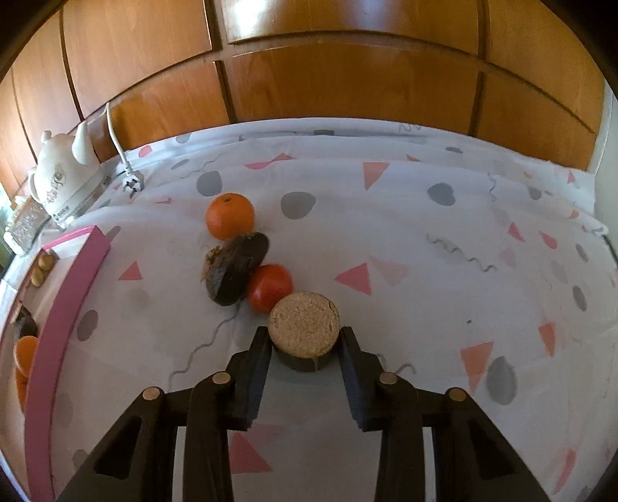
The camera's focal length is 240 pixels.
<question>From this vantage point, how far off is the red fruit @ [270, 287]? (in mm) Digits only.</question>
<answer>126</answer>
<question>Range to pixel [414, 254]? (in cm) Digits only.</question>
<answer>15.9</answer>
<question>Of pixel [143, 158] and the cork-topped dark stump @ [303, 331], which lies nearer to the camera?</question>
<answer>cork-topped dark stump @ [303, 331]</answer>
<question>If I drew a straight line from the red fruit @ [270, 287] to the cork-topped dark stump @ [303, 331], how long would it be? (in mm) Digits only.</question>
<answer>33</answer>
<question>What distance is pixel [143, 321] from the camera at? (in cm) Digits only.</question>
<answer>13.8</answer>
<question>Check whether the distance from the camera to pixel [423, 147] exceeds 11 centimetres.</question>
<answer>Yep</answer>
